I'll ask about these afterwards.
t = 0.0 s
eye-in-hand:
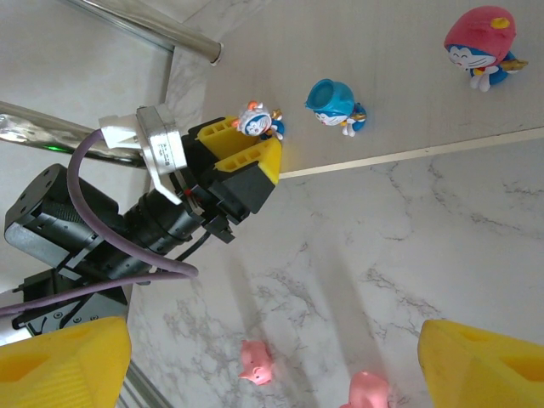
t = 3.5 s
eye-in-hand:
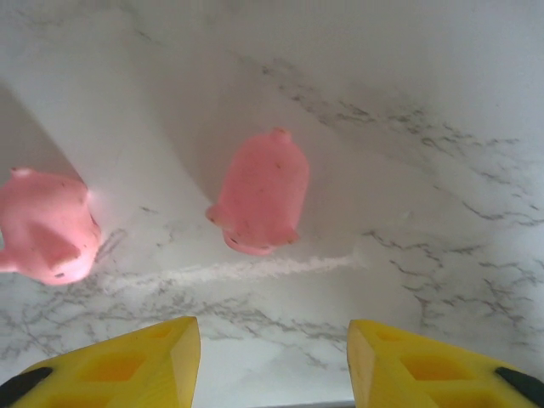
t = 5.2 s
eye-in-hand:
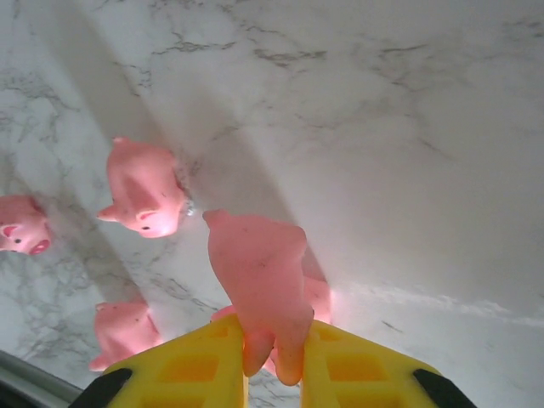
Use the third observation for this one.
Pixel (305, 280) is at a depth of 139 millimetres.
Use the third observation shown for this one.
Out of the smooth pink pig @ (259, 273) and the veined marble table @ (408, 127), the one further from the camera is the veined marble table.
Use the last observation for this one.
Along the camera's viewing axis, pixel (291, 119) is 129 millimetres out.
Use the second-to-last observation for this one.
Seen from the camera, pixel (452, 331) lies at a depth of 149 millimetres.
